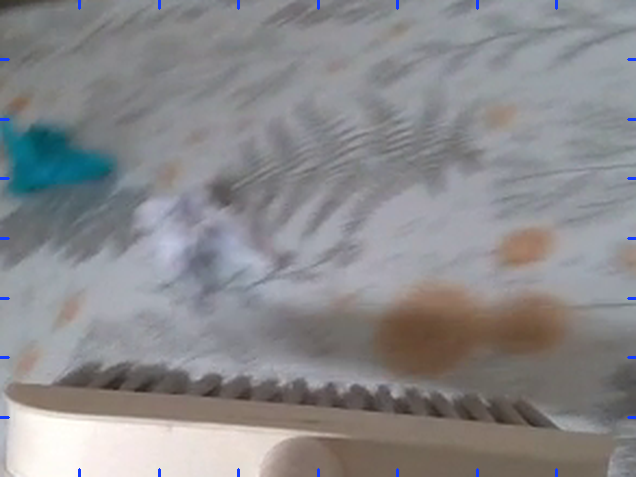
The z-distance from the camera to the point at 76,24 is 0.620 metres.
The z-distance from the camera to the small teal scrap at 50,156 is 0.473 metres.
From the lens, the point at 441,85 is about 0.454 metres away.
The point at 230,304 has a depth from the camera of 0.414 metres.
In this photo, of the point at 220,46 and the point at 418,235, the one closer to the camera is the point at 418,235.
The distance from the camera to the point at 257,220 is 0.442 metres.
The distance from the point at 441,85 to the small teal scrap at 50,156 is 0.217 metres.
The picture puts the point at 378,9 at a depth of 0.509 metres.
